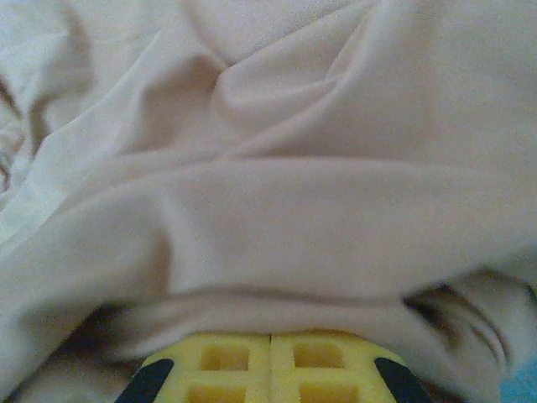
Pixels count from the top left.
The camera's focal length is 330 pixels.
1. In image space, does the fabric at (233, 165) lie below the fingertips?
No.
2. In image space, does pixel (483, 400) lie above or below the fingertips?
Below.
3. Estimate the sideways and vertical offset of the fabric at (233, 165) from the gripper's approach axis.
Left by 1.0 cm / up by 4.3 cm.
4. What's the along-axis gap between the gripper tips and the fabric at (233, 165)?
1.2 cm.
